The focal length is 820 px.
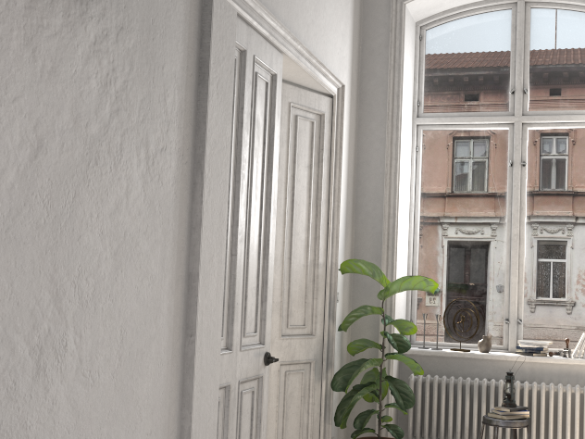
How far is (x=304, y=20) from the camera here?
5339mm

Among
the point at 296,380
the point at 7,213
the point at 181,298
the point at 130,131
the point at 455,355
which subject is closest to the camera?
the point at 7,213

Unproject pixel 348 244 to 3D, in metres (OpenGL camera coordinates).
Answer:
(0.44, -0.20, -6.48)

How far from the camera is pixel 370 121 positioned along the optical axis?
21.9 ft

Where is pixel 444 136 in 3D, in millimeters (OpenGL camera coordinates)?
(1303, 708, -6973)

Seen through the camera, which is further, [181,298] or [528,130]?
[528,130]

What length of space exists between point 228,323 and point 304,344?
1.53 meters

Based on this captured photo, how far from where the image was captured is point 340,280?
20.5 ft

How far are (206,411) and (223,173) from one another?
1.17 meters

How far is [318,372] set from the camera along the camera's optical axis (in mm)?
5840

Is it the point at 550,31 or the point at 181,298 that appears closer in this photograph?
the point at 181,298

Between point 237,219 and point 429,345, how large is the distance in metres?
3.05

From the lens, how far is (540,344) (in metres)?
6.36

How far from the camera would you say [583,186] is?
6.57 metres

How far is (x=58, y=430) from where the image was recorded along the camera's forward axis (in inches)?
112

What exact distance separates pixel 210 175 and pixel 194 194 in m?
0.22

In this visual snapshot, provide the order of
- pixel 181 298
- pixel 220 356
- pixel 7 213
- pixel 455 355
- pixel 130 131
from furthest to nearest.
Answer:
1. pixel 455 355
2. pixel 220 356
3. pixel 181 298
4. pixel 130 131
5. pixel 7 213

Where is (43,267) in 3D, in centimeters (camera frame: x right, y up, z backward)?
(-82, -16, -274)

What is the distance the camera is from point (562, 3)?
6.74 meters

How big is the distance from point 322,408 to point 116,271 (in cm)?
304

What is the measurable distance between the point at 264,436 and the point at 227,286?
1.06 meters

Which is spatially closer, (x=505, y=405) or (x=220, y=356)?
(x=220, y=356)

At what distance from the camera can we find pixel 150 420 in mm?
3443
